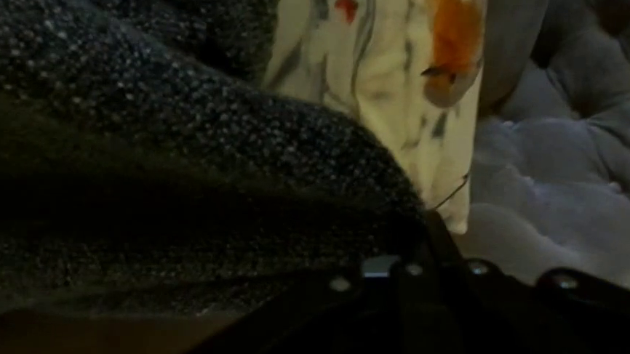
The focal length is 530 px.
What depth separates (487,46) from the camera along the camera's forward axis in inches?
32.78

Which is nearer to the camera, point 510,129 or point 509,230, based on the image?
point 509,230

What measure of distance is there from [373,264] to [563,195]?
31.28 inches

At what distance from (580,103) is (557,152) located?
0.098 meters

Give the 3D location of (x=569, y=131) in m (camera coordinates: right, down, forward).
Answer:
(0.425, -0.075, 0.886)

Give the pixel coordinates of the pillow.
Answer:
(384, 26)

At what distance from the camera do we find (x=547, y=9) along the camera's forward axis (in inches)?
36.36

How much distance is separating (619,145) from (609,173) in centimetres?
4.8

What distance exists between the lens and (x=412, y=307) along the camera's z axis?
10.7 centimetres

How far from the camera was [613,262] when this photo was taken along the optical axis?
2.630ft

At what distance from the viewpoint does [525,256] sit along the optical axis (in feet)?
2.371

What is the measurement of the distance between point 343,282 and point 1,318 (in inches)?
16.48

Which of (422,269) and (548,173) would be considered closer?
(422,269)

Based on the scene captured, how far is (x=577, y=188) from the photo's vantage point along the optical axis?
33.15 inches

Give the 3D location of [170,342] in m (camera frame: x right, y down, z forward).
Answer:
(-0.127, 0.145, 0.469)

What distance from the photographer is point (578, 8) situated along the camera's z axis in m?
0.885

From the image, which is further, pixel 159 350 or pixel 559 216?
pixel 559 216

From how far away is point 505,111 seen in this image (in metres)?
0.956

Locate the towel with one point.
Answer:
(144, 85)
